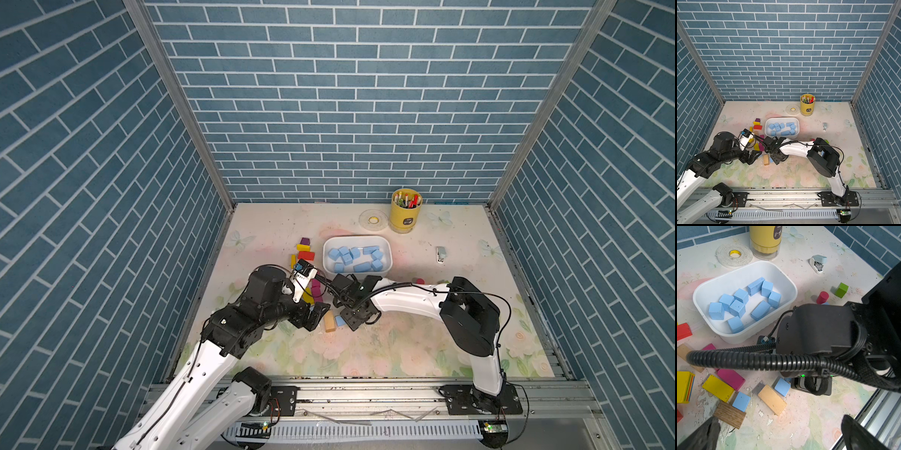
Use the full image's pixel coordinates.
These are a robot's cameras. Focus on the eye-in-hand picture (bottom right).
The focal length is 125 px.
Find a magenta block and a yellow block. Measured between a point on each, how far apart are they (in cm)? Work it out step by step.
Magenta block: at (730, 379), depth: about 27.9 cm
Yellow block: at (717, 387), depth: about 26.8 cm
Gap in the image plane: about 2.7 cm
Depth gap = 27.9 - 26.8 = 1.1 cm
Distance = sqrt(gap in the image plane^2 + depth gap^2) = sqrt(2.7^2 + 1.1^2) = 2.9 cm
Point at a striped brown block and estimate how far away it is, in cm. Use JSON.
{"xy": [728, 415], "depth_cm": 25.2}
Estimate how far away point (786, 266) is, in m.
0.473
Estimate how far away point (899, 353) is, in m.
0.098
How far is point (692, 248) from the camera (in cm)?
43.5
